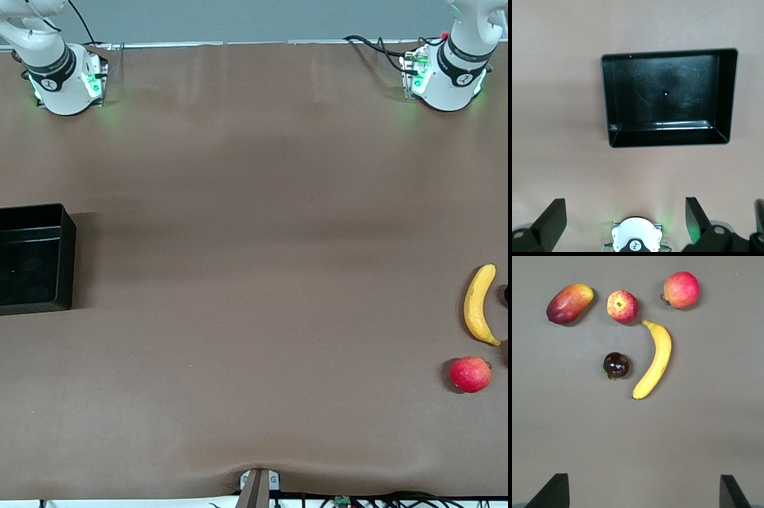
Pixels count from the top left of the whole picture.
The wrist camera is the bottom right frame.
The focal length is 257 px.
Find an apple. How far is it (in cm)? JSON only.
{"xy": [622, 305], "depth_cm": 55.9}
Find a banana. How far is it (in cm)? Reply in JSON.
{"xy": [655, 359], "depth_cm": 59.0}
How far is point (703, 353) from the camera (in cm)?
61.6
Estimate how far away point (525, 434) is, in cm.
67.7
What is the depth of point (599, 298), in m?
0.627
